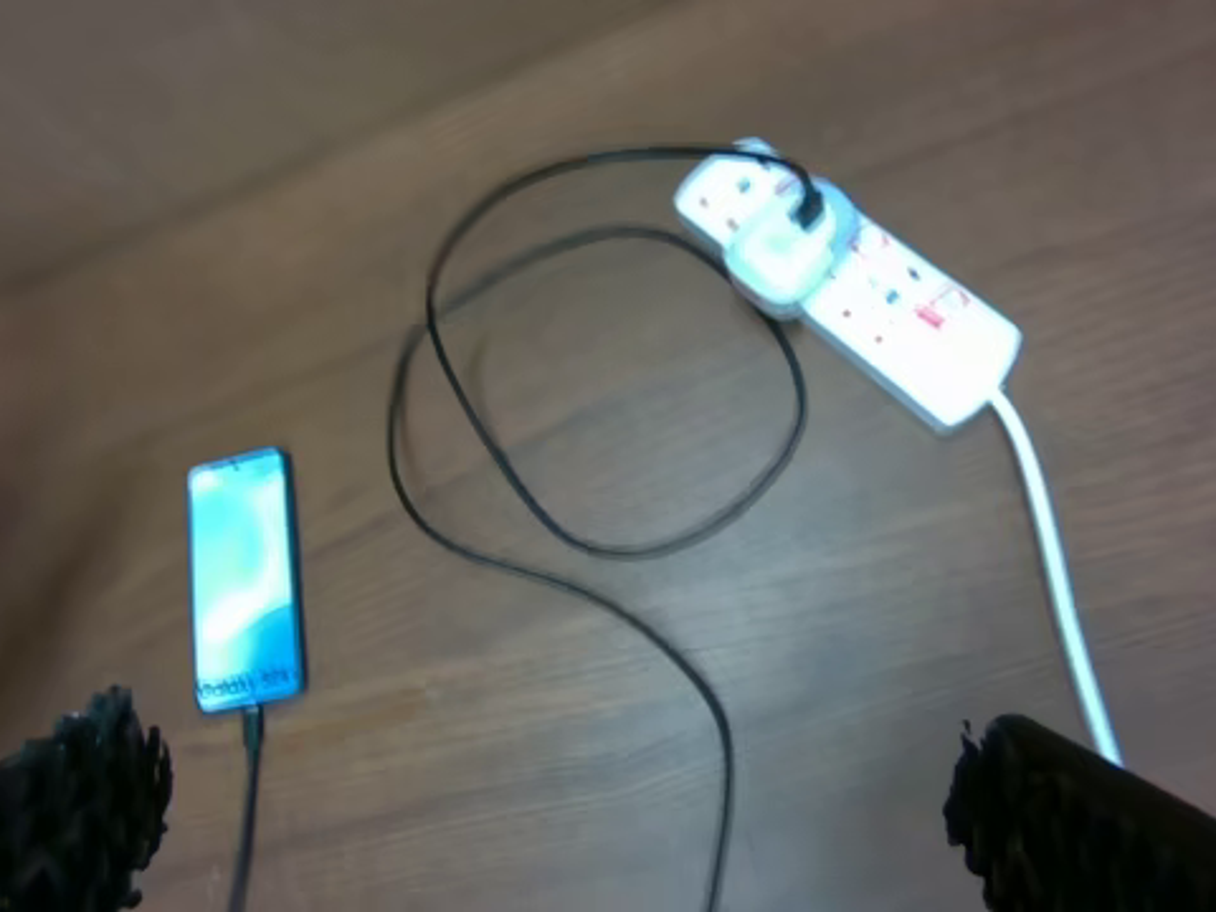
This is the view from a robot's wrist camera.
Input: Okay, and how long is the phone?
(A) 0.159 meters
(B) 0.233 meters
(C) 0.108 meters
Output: A
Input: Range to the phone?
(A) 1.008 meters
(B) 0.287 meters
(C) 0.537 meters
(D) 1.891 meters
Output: C
